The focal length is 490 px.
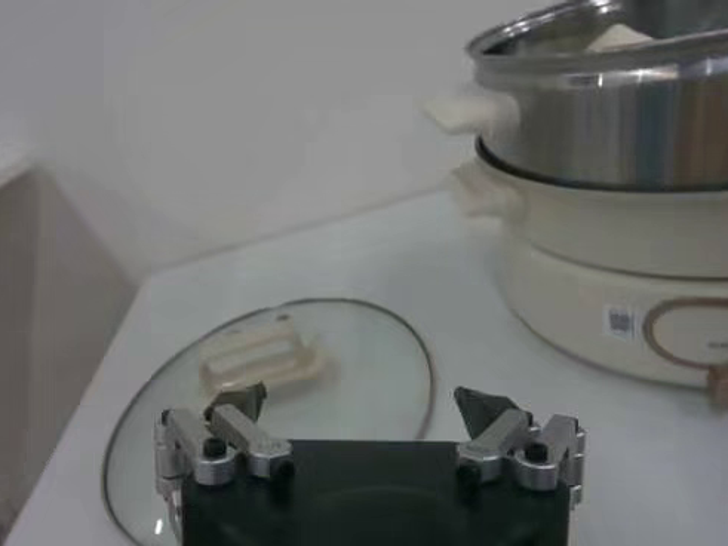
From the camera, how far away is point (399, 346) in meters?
0.433

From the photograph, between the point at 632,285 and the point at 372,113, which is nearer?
the point at 632,285

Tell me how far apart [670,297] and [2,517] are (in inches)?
46.22

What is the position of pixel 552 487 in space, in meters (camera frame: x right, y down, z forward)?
(0.054, 0.062, 0.142)

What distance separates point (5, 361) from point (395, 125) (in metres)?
0.708

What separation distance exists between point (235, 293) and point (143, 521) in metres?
0.300

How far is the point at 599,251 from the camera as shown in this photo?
30.8 cm

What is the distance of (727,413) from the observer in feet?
1.016

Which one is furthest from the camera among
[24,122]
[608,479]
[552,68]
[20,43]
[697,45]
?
[24,122]

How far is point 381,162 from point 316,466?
572mm

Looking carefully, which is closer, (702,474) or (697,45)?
(697,45)

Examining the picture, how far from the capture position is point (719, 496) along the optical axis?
27.0 cm

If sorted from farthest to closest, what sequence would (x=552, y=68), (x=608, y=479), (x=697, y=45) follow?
(x=608, y=479), (x=552, y=68), (x=697, y=45)

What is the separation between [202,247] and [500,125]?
20.23 inches

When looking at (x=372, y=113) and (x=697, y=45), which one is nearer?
(x=697, y=45)

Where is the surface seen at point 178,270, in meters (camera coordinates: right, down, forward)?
(-0.267, -0.003, 0.688)

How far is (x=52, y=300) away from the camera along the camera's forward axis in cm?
71.1

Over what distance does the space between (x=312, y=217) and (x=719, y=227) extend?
20.44 inches

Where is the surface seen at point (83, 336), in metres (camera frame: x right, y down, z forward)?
(-0.443, 0.099, 0.746)

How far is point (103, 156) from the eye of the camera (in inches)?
24.69

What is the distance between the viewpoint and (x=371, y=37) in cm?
60.3

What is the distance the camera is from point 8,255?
671mm

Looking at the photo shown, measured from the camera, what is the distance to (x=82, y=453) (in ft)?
1.343
